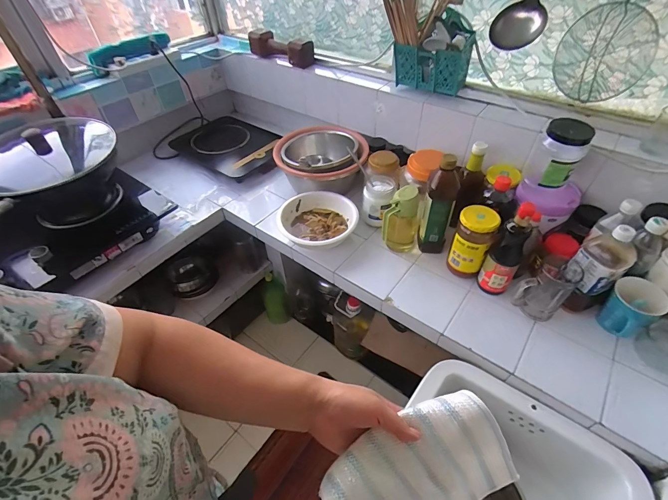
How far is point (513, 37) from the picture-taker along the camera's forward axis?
72.6 centimetres

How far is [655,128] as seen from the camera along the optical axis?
0.696 meters

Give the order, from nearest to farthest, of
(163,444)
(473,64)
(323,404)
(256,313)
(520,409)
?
(163,444) < (323,404) < (520,409) < (473,64) < (256,313)

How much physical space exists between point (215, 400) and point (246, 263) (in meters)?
1.019

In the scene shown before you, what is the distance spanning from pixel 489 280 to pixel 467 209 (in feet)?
0.576

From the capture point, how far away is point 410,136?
3.286 feet

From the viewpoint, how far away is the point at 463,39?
0.761 metres

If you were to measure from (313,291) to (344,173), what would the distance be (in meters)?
0.596

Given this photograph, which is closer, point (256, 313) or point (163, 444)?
point (163, 444)

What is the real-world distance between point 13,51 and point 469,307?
4.359 feet

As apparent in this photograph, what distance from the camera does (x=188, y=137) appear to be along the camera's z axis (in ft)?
4.143

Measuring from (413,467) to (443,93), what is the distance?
88.0cm

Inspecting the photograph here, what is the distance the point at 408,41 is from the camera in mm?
838

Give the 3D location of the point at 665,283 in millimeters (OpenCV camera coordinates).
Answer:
(671, 67, 672)

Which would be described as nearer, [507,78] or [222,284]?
[507,78]

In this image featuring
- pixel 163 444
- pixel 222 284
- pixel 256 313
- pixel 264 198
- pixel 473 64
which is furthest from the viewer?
pixel 256 313

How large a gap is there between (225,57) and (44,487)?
139.1 cm

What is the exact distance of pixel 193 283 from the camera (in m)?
1.151

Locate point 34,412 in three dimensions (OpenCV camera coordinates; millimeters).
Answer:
(-184, 100, 204)

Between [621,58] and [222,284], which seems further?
[222,284]

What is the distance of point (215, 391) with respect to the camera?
0.351 metres

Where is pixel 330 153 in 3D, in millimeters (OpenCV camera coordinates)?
(-13, -326, 1124)

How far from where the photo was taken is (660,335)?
0.672 m
